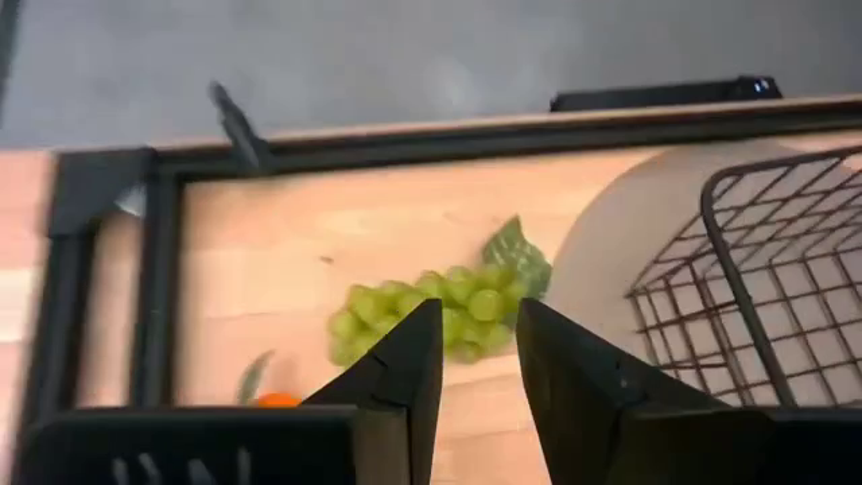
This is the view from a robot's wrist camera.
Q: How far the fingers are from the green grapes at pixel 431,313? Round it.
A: About 2 centimeters.
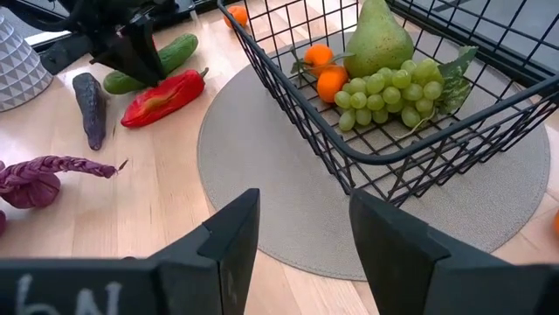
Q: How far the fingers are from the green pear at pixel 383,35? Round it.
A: About 24 centimeters.
